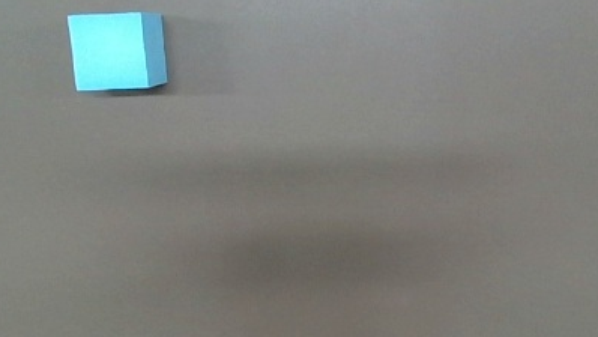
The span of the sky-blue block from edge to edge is 0.074 meters.
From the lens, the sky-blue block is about 0.473 meters away.
